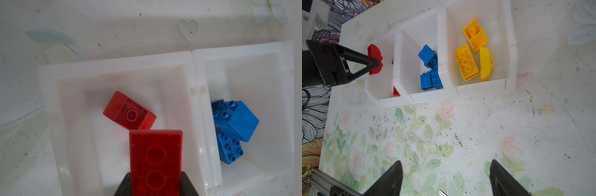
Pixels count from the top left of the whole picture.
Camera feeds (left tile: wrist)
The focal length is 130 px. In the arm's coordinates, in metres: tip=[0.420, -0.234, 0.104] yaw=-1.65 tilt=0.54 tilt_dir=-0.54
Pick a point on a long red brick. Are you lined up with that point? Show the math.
Long red brick: at (155, 147)
Spot straight below the gripper: (157, 180)
Error right in the image ~ -0.006 m
Error up in the image ~ 0.028 m
Image right, in the arm's axes = (cos(yaw), sin(yaw)) = (cos(-1.65), sin(-1.65)) = (-0.079, -0.997)
Image up, in the arm's axes = (-sin(yaw), cos(yaw)) = (0.997, -0.079)
Move = error right * image right + error up * image up = -0.006 * (-0.079, -0.997) + 0.028 * (0.997, -0.079) = (0.028, 0.004) m
Goal = tip + move = (0.420, -0.234) + (0.028, 0.004) = (0.448, -0.230) m
Distance to move = sqrt(0.028**2 + 0.004**2) = 0.028 m
Lined up (within 0.02 m)? 0.028 >= 0.02, so no
